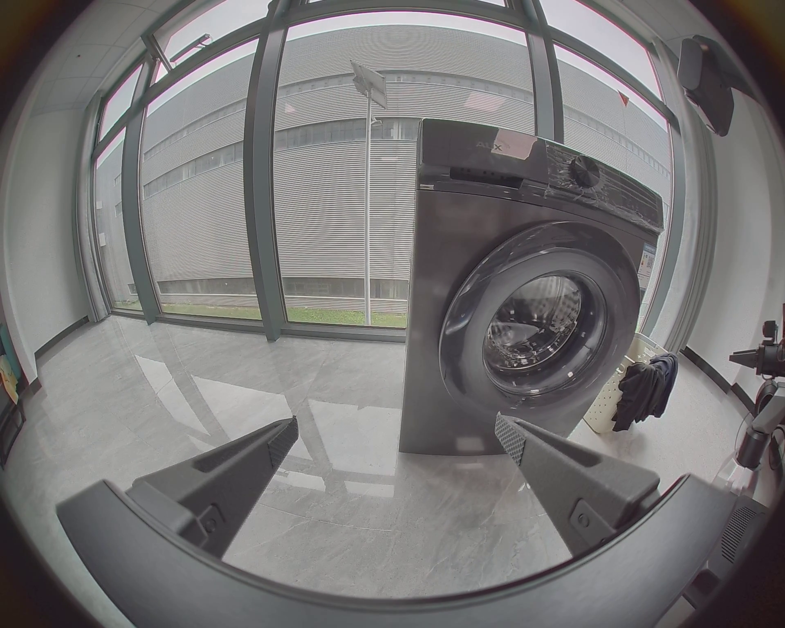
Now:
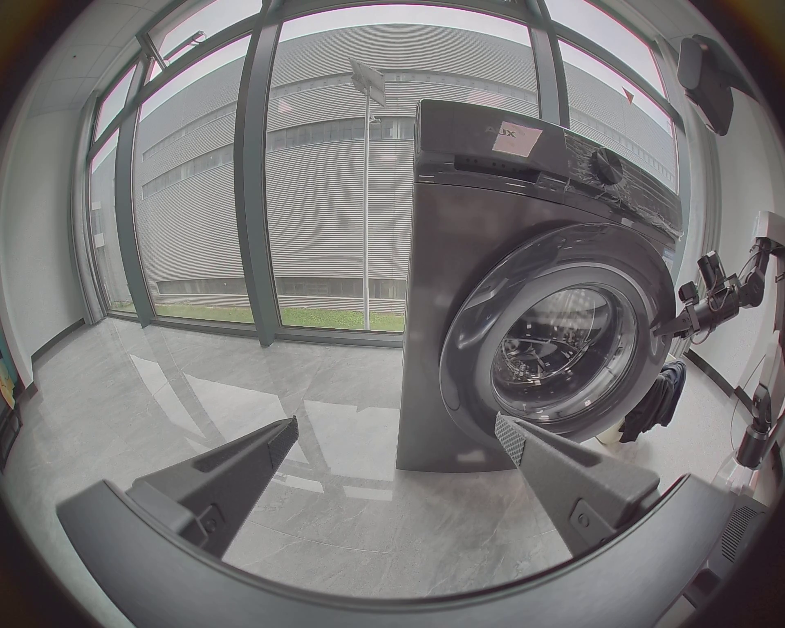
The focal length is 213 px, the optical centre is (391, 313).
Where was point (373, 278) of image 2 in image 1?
[374, 278]
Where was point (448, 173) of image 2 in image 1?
[445, 182]
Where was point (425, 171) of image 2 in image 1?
[425, 181]
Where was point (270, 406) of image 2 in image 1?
[274, 399]
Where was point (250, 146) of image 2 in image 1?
[256, 149]
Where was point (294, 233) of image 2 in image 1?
[298, 233]
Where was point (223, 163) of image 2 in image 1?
[225, 163]
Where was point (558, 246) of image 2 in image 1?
[539, 243]
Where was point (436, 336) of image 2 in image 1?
[435, 324]
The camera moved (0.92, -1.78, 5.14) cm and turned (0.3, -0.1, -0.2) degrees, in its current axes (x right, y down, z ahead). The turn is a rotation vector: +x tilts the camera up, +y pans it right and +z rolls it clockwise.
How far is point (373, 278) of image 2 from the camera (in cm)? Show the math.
Match in image 1: (374, 278)
Lens distortion: small
Corrected for the turn = (374, 278) rotated by (-0.3, 0.1, 0.2) degrees = (375, 279)
Disparity in x = 375 - 373 = 2 px, too small to triangulate
Depth by eye ≈ 109.1 cm
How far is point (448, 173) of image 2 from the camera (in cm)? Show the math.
Match in image 1: (445, 182)
Lens distortion: too large to triangulate
Depth by eye ≈ 23.7 cm
